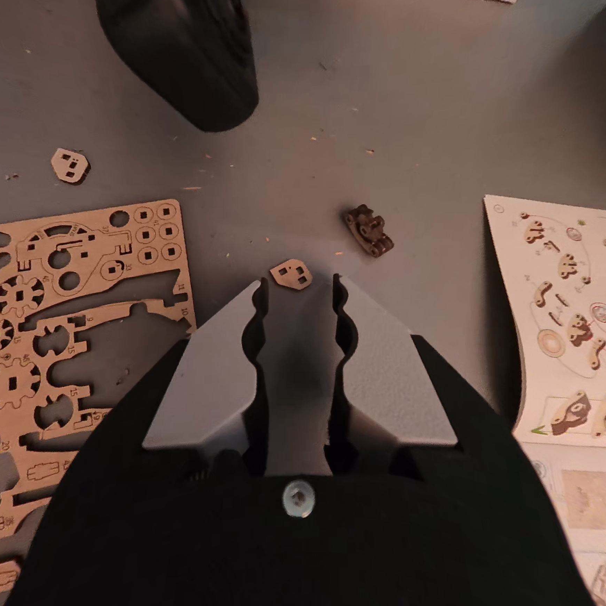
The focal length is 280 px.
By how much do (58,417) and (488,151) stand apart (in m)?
0.30

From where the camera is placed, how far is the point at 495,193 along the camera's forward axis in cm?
18.5

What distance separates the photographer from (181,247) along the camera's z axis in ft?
0.50

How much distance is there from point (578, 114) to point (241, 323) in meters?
0.29

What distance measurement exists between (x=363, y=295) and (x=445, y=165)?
5.23 inches

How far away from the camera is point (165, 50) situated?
0.07 metres

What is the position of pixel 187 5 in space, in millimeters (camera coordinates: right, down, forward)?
(-26, -68, 64)

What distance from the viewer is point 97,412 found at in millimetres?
132

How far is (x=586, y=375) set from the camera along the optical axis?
14.4cm

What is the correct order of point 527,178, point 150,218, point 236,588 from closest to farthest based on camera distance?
point 236,588, point 150,218, point 527,178

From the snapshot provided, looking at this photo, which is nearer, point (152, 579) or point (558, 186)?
point (152, 579)

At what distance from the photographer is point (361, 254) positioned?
166 mm

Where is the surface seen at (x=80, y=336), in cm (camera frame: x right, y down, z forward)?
(-11.2, 1.6, 14.1)

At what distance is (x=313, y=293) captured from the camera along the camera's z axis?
6.24 inches

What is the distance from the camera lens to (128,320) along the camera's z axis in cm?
14.5

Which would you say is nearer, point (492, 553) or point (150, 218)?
point (492, 553)

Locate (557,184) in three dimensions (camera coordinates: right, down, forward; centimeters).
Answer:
(17.5, -8.1, 19.1)

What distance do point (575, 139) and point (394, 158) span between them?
0.14 m

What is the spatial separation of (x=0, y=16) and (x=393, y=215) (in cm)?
28.0

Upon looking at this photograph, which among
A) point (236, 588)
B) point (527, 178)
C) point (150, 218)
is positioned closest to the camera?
point (236, 588)

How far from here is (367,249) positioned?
0.16 meters

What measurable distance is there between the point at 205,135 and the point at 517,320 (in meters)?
0.21

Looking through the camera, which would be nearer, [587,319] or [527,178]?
[587,319]
